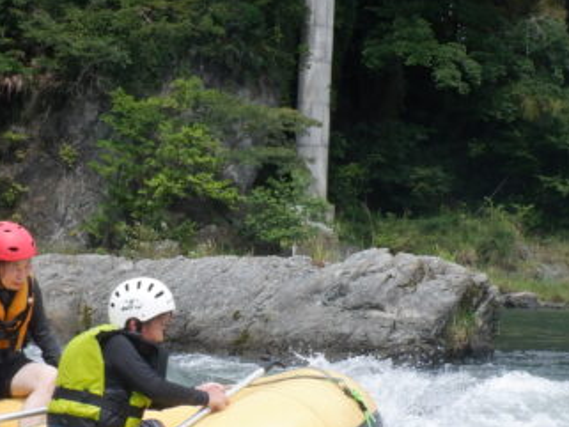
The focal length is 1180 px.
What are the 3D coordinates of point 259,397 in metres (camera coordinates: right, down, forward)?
(-0.11, 0.84, 5.33)

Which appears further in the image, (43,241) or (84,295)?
(43,241)

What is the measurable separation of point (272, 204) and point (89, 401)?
555 inches

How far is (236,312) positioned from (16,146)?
9.01 meters

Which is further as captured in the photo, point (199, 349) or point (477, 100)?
point (477, 100)

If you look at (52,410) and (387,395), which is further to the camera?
(387,395)

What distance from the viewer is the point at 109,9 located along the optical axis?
788 inches

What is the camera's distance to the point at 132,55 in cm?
1954

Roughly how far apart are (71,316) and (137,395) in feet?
24.0

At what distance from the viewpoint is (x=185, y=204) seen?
62.2 feet

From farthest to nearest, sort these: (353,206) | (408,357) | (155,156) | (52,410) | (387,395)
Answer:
(353,206)
(155,156)
(408,357)
(387,395)
(52,410)

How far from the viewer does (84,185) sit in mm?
19209

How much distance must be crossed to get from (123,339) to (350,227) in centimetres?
1773

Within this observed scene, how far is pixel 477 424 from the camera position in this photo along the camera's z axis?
7876 mm

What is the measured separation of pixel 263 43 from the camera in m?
20.5

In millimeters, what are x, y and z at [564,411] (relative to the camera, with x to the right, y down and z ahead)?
(2004, 1428, 8539)

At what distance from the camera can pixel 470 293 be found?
12.2 m

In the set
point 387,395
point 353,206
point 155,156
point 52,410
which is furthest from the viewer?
point 353,206

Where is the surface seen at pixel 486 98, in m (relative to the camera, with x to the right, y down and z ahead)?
(3.99, -2.27, 23.92)

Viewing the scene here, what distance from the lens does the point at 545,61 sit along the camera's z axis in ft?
80.1

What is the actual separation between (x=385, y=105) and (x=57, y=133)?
748 cm

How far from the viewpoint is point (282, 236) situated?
18750 mm

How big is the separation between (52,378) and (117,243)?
12.3m
